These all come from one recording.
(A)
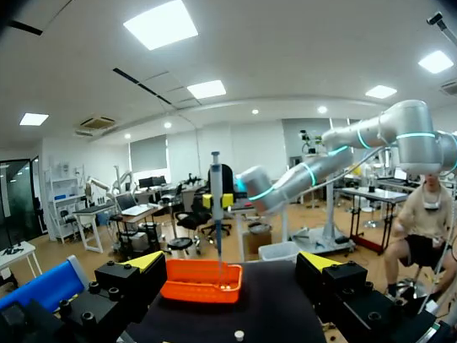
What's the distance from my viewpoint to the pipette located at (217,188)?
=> 0.37 m, roughly.
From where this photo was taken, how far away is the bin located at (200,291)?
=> I'd estimate 0.44 m.
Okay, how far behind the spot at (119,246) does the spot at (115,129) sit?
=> 1.65 m, approximately.
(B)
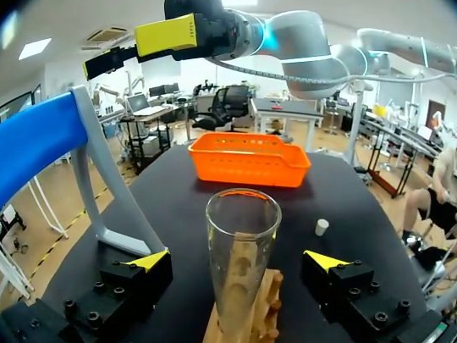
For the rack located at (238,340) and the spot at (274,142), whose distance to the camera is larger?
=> The spot at (274,142).
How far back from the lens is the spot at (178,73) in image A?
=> About 2.31 m.
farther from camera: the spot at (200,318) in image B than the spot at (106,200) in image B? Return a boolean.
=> false
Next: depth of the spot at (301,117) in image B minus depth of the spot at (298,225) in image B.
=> About 1.27 m.
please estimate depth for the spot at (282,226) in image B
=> I'd estimate 0.31 m.
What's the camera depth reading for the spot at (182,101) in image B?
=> The camera is 2.31 m from the spot at (182,101) in image B.
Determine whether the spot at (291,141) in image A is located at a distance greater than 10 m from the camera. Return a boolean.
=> false
